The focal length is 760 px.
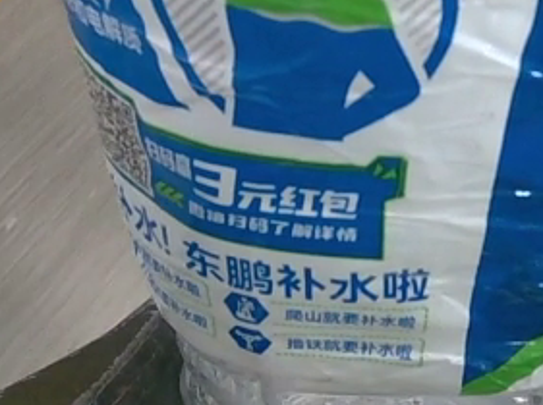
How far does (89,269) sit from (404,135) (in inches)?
16.71

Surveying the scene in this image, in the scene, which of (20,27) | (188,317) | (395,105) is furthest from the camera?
(20,27)

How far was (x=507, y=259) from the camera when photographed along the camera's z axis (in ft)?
0.23

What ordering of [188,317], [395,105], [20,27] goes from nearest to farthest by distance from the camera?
1. [395,105]
2. [188,317]
3. [20,27]

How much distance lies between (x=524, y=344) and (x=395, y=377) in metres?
0.01

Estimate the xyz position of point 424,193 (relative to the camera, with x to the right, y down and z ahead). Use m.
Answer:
(0.013, -0.001, 0.065)

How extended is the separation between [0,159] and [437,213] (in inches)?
16.95

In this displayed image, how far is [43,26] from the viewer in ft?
1.61

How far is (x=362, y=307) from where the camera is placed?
0.07 m

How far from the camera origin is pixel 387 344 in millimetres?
79

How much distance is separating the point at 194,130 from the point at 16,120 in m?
0.43

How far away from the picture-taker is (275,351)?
0.274 ft

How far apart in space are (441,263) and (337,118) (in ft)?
0.06

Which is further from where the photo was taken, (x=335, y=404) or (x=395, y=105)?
(x=335, y=404)

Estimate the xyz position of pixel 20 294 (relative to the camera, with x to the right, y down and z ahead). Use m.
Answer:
(-0.137, 0.051, 0.448)

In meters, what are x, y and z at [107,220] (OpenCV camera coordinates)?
(-0.097, 0.011, 0.479)

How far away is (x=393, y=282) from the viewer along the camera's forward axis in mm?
73

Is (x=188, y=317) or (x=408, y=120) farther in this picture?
(x=188, y=317)

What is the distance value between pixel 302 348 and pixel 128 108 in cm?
3.2

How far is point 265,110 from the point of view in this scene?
0.202 ft

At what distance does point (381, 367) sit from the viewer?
0.08 meters

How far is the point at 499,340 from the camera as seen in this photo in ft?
0.26

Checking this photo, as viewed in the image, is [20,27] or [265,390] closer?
[265,390]
